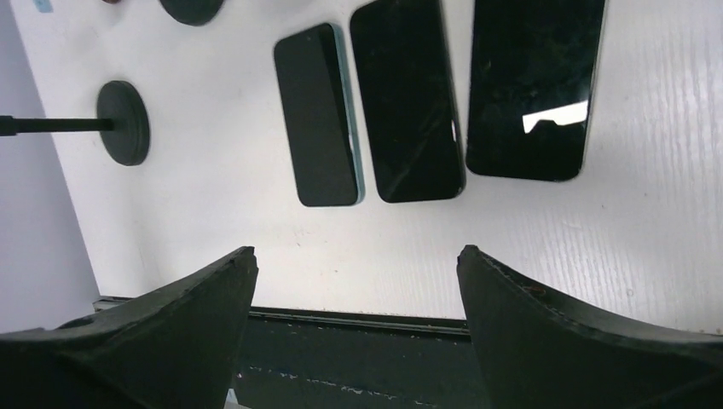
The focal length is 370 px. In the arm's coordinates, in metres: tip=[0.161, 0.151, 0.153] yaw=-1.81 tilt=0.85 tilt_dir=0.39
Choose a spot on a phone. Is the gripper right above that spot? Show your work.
Phone: at (397, 33)
Spot straight below the gripper: (469, 195)
Offset right in the image ≈ -0.055 m
Offset up in the image ≈ 0.112 m
Image right, in the arm's axes = (cos(yaw), sin(yaw)) = (cos(-1.81), sin(-1.81)) = (-0.237, -0.972)
Image up, in the arm's axes = (-sin(yaw), cos(yaw)) = (0.972, -0.237)
Move = offset right · image right + offset up · image up = -0.055 · (-0.237, -0.972) + 0.112 · (0.972, -0.237) = (0.122, 0.027) m
New position = tip + move = (0.161, 0.151) + (0.122, 0.027) = (0.283, 0.178) m
Distance to move = √(0.122² + 0.027²) = 0.125 m
Lined up (within 0.02 m)? 0.125 ≥ 0.02, so no
